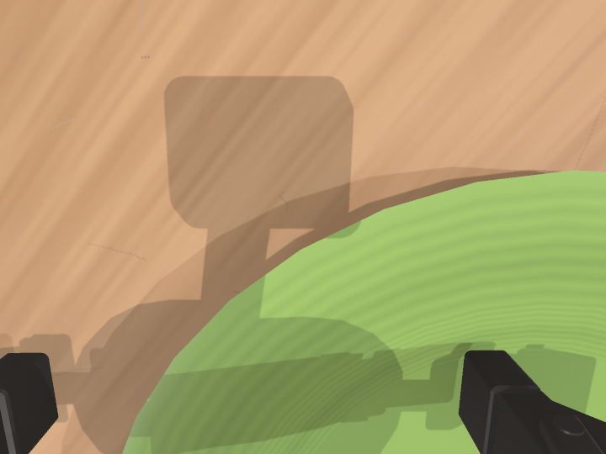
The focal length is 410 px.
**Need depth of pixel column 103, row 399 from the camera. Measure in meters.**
0.11 meters

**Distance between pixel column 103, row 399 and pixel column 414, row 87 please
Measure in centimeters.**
12 centimeters

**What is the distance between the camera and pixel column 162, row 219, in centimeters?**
10 centimeters

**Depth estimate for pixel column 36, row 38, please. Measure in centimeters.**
9 centimeters

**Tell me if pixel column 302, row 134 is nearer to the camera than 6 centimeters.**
No

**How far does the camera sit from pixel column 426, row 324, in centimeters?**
10 centimeters

